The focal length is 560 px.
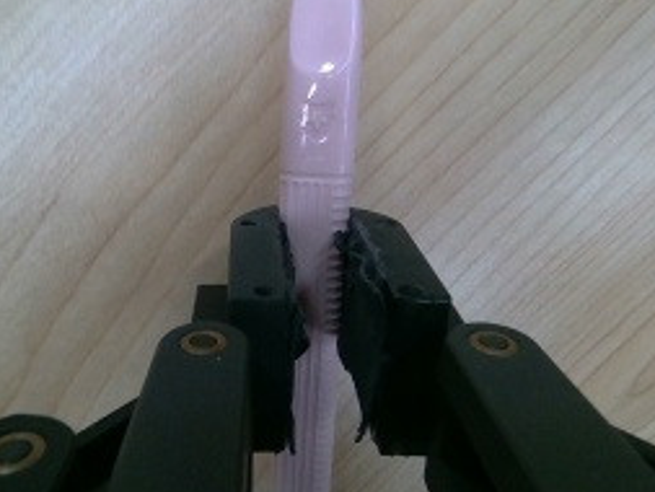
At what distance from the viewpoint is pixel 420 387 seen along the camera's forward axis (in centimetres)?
8.2

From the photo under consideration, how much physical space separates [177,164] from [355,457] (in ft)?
0.26

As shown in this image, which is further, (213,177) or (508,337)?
(213,177)

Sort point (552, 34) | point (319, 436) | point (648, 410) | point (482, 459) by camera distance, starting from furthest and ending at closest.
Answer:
point (648, 410)
point (552, 34)
point (319, 436)
point (482, 459)

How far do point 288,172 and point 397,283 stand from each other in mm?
27

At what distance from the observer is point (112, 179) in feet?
0.36

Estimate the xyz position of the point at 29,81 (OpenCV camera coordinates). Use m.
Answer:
(-0.058, -0.032, 0.104)

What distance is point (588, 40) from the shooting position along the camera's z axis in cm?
13.0

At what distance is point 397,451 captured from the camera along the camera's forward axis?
0.281ft

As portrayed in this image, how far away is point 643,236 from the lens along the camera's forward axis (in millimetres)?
142

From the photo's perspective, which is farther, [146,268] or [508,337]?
[146,268]

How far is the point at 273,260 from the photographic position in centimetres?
8.5

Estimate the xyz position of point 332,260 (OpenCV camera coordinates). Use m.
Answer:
(0.001, 0.002, 0.097)

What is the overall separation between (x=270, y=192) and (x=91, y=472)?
0.228 ft

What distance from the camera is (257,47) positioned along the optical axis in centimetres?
11.3

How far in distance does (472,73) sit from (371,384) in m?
0.07

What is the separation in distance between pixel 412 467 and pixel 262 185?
0.08 meters

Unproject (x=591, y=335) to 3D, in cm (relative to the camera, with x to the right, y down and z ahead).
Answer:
(6.3, 2.2, 14.4)

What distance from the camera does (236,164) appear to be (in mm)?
116

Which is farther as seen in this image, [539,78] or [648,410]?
[648,410]

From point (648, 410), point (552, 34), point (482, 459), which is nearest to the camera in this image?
point (482, 459)

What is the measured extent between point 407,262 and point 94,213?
2.58 inches

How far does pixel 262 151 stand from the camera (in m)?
0.12
